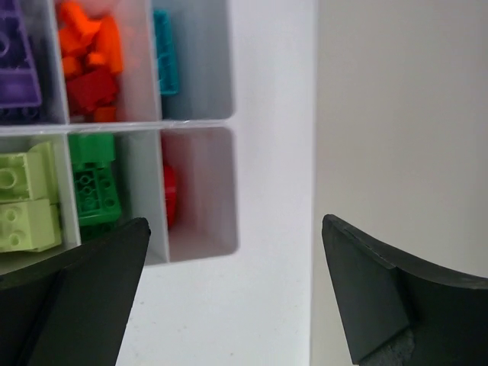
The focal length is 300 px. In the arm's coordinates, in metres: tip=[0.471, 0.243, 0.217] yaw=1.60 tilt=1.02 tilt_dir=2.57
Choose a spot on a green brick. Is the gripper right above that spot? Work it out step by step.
Green brick: pixel (29, 224)
Where the gripper would land: (157, 205)
Error right in the picture: about -0.072 m
Error up in the picture: about -0.008 m
Picture right, in the arm's axes = (cos(yaw), sin(yaw)) = (cos(1.60), sin(1.60)) = (-0.029, 1.000)
Picture up, in the arm's axes = (-sin(yaw), cos(yaw)) = (-1.000, -0.029)
Move = error right * picture right + error up * picture up = -0.072 * (-0.029, 1.000) + (-0.008) * (-1.000, -0.029) = (0.010, -0.072) m
Goal = tip + move = (0.471, 0.243) + (0.010, -0.072) = (0.481, 0.171) m
Length of the move = sqrt(0.010^2 + (-0.072)^2) = 0.073 m
Lined up (within 0.02 m)? 0.073 >= 0.02, so no
